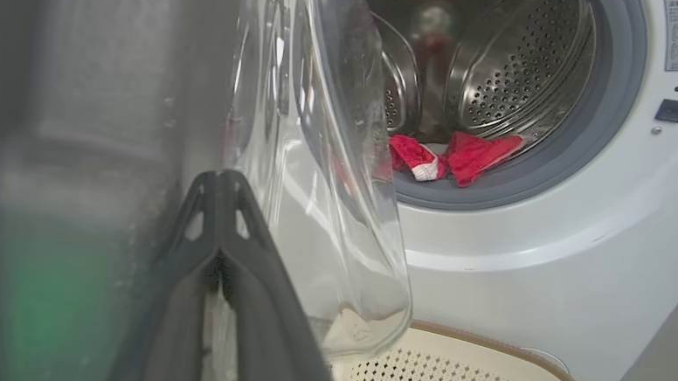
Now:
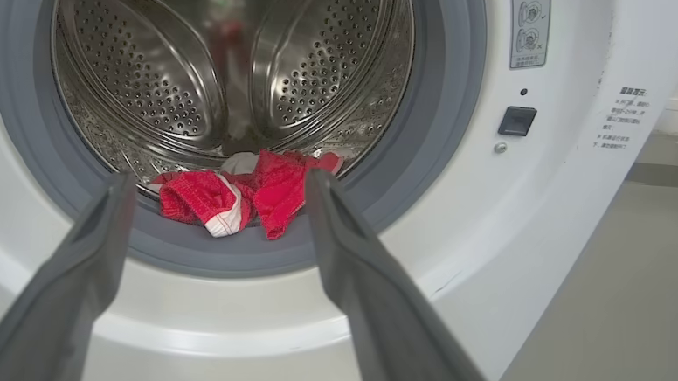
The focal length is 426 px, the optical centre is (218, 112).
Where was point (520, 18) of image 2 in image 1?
[673, 35]
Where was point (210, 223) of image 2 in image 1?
[415, 169]
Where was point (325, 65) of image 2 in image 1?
[518, 76]
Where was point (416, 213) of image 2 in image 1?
[584, 175]
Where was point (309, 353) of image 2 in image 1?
[484, 273]
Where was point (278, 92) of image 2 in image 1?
[470, 96]
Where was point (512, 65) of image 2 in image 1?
[667, 69]
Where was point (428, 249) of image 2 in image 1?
[592, 207]
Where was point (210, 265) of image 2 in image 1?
[416, 192]
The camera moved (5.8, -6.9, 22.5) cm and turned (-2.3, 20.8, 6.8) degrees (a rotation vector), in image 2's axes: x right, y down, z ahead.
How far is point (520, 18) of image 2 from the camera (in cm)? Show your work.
Same point in image 1: (673, 35)
Lens distortion: too large to triangulate
Depth by eye ≈ 26.6 cm
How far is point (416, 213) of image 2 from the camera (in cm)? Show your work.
Same point in image 1: (584, 175)
Lens distortion: too large to triangulate
Depth by eye ≈ 33.4 cm
